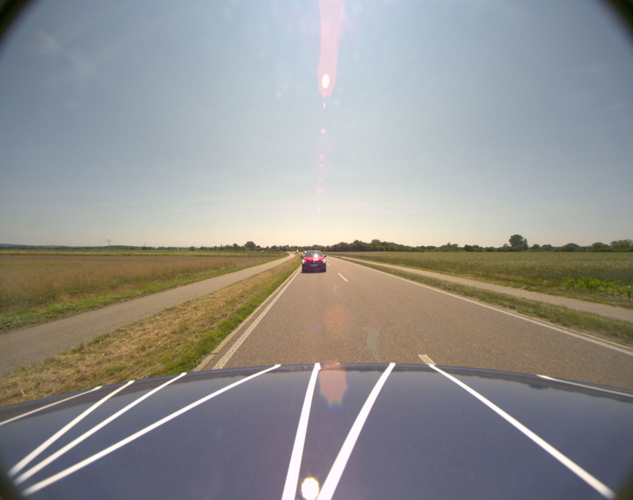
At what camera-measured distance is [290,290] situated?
959cm

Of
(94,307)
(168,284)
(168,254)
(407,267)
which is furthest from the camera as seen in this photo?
(168,254)

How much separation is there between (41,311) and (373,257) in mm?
41357

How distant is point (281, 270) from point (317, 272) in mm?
4403

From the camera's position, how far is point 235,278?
54.6 ft

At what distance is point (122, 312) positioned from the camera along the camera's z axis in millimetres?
7742

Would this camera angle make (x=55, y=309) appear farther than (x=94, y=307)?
No

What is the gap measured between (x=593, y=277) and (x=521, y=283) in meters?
5.06

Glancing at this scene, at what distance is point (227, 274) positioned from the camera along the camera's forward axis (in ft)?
63.1

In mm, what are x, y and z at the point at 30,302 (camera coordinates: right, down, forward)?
(-9726, 1707, 7536)

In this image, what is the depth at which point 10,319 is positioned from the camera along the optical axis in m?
6.24

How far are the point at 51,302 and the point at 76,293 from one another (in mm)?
1346

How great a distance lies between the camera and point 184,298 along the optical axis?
9.82m

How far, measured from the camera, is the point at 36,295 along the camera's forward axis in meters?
8.04

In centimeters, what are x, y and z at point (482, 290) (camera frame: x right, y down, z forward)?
(840, 194, 1131)

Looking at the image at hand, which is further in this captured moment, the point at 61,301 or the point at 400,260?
the point at 400,260

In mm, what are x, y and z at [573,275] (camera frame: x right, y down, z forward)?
(15608, 1372, 13574)

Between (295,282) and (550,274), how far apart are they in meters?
15.8

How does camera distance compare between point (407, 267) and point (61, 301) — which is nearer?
point (61, 301)

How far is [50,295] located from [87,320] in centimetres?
253

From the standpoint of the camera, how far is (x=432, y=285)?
391 inches

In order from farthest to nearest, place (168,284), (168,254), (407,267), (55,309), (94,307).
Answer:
(168,254) → (407,267) → (168,284) → (94,307) → (55,309)

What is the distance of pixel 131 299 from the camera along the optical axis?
9.40m
